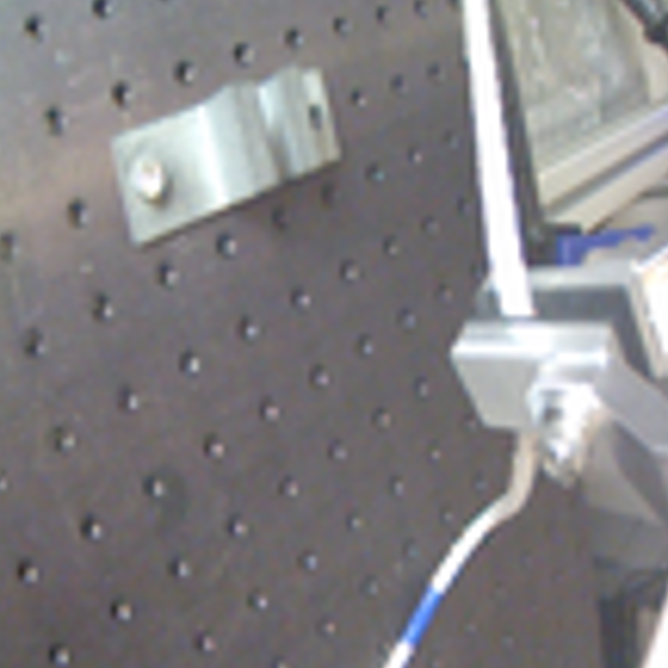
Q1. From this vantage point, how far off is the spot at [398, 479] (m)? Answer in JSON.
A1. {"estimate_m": 0.288}

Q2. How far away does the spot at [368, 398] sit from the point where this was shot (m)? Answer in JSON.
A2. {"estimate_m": 0.276}

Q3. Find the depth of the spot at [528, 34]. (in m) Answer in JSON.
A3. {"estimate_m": 0.422}

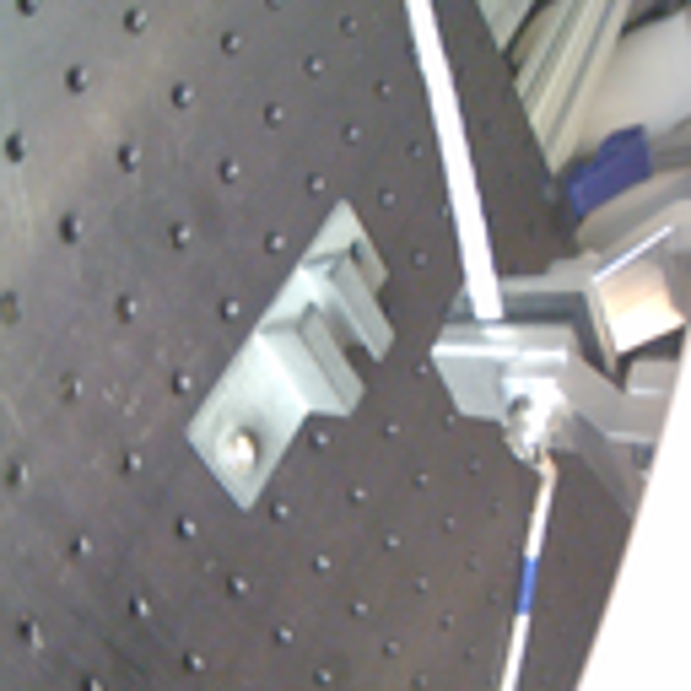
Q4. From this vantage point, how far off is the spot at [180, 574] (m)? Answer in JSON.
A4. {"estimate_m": 0.175}

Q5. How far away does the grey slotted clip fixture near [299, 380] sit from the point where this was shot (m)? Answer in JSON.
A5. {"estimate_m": 0.192}

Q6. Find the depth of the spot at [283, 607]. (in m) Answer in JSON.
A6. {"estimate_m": 0.198}

